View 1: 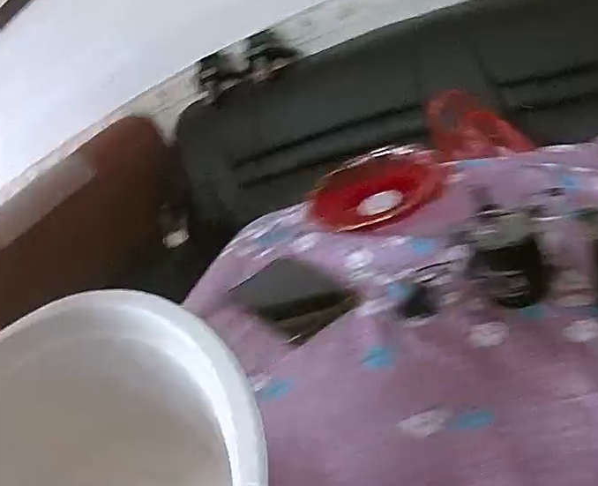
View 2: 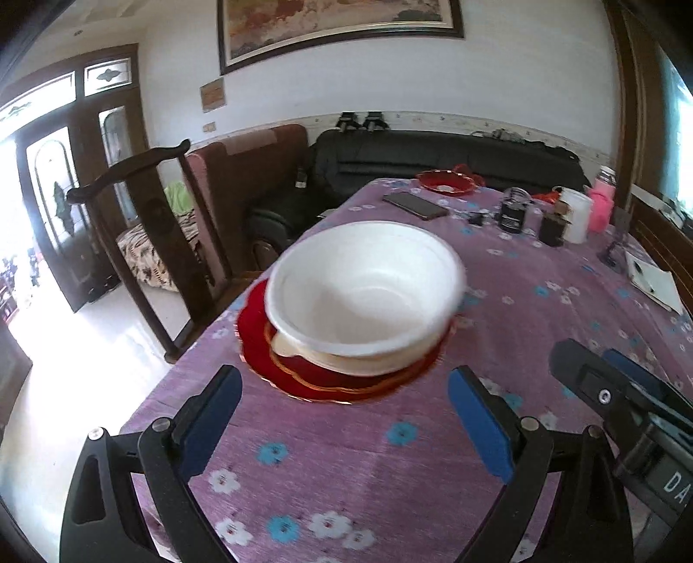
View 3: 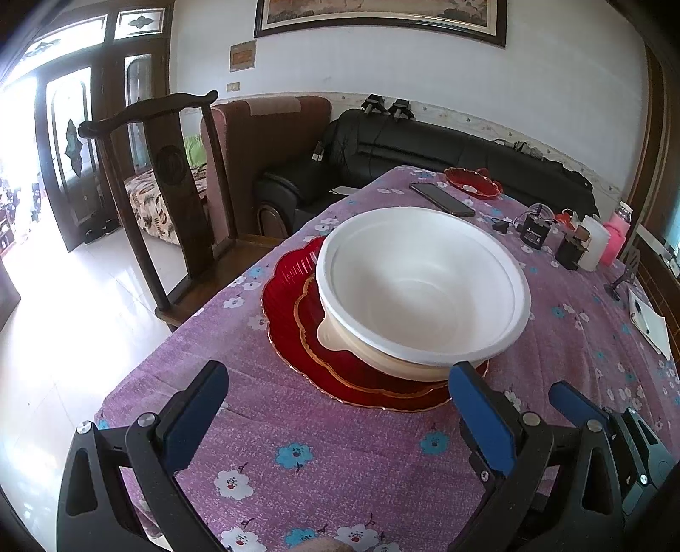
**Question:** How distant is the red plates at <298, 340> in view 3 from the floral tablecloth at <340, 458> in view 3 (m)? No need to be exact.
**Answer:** 0.1 meters

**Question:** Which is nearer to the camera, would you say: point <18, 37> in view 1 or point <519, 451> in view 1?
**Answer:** point <519, 451> in view 1

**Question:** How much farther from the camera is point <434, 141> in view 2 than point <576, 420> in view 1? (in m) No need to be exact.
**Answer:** 1.1 meters

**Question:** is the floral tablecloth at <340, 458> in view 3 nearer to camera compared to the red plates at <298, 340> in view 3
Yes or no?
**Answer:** yes

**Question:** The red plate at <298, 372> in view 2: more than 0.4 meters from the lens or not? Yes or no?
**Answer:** no

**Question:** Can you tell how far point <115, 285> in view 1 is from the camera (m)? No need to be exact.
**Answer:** 1.5 meters

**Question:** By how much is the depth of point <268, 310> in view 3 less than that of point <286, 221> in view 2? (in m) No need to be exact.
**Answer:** 1.1 meters

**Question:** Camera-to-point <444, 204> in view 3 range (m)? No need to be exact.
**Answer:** 0.5 meters

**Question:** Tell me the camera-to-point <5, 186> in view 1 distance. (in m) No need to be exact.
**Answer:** 2.3 meters

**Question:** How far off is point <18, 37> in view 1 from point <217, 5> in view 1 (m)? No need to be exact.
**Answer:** 0.8 meters

